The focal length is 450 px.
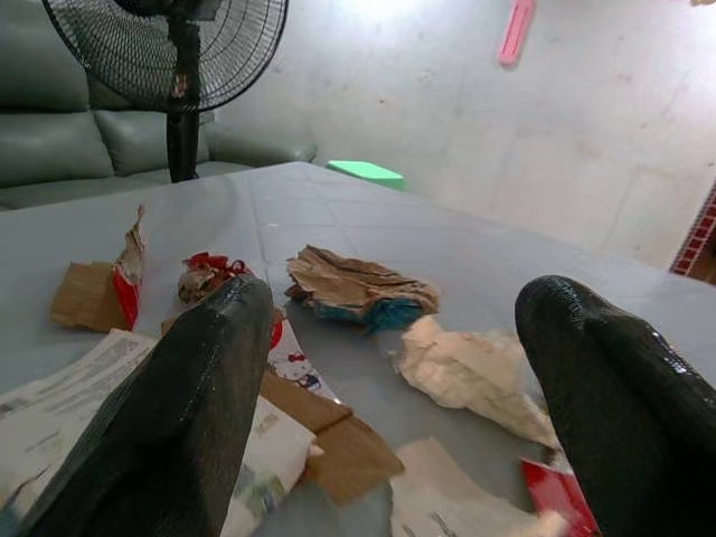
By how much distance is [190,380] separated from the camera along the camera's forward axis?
6.2 cm

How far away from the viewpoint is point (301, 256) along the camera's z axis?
415mm

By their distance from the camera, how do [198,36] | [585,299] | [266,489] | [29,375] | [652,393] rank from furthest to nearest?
[198,36], [29,375], [266,489], [585,299], [652,393]

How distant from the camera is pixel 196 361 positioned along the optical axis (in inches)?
2.58

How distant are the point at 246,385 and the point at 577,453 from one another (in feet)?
0.197

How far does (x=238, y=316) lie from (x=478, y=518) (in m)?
0.192

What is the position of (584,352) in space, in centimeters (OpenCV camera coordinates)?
(3.7, 1.5, 7.5)

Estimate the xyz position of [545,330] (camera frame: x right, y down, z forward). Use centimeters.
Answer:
(3.7, 1.3, 9.1)

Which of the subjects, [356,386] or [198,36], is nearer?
[356,386]

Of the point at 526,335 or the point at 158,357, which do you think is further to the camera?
the point at 526,335

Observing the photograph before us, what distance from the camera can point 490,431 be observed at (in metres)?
0.281

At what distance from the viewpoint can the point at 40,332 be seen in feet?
0.953

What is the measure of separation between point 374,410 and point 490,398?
0.070 meters

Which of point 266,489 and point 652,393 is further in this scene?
point 266,489

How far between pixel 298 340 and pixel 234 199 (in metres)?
0.355

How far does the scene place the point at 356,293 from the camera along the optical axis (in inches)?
13.92

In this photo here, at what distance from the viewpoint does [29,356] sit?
270 mm

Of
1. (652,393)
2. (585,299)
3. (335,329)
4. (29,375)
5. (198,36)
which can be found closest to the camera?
(652,393)

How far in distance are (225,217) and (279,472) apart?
40.6 centimetres

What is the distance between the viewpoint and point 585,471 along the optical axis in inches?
3.06

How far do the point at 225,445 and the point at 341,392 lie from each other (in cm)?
22.3

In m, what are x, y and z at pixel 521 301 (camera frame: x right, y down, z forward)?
(0.037, 0.008, 0.103)

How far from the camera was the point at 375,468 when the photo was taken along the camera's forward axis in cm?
21.8
